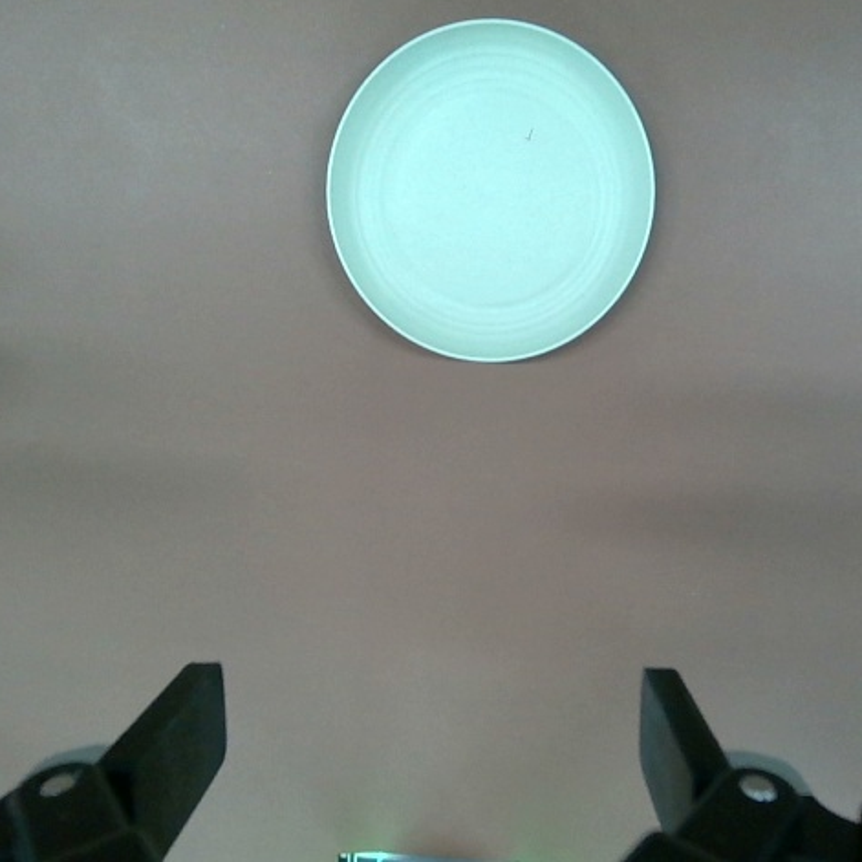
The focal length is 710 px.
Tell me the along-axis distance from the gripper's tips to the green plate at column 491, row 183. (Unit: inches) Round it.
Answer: The green plate at column 491, row 183: 14 inches.
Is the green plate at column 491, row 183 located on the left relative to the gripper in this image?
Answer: nope
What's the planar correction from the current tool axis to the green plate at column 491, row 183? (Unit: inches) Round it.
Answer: Move 1 inch to the right and 8 inches up.
